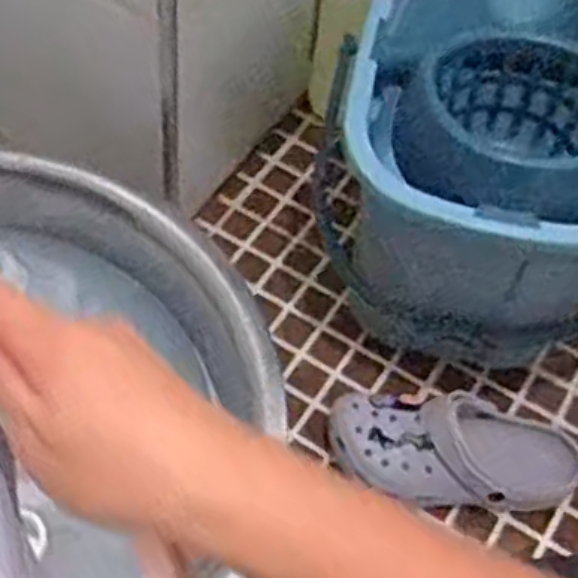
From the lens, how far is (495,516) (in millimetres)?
919

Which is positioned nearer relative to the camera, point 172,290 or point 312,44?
point 172,290

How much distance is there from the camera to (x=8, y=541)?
351 mm

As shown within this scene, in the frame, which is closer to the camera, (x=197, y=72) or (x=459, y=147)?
(x=459, y=147)

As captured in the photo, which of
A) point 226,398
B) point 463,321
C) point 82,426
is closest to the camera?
point 82,426

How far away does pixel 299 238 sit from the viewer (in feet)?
3.56

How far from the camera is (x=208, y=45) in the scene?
1024 millimetres

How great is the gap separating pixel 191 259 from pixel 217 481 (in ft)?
1.87

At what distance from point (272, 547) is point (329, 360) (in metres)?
0.71

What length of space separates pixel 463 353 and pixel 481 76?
28.8cm

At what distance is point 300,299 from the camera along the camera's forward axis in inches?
41.35

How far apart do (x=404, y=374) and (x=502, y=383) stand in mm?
104

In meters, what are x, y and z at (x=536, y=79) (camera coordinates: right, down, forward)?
(0.224, -0.189, 0.871)

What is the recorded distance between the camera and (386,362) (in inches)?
39.88

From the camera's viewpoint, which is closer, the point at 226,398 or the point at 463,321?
the point at 226,398

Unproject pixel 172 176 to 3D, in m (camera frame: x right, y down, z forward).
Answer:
(-0.125, -0.119, 0.985)

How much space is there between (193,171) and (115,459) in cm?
79.1

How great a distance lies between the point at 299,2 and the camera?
106.6 cm

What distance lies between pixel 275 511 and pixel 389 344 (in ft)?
2.33

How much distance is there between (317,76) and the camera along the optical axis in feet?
3.73

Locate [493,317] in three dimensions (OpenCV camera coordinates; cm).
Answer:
(22.0, 3.2, 101.4)

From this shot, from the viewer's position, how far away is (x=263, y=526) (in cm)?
31.6

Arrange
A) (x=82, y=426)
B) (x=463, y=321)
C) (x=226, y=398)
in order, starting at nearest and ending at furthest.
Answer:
(x=82, y=426) → (x=226, y=398) → (x=463, y=321)
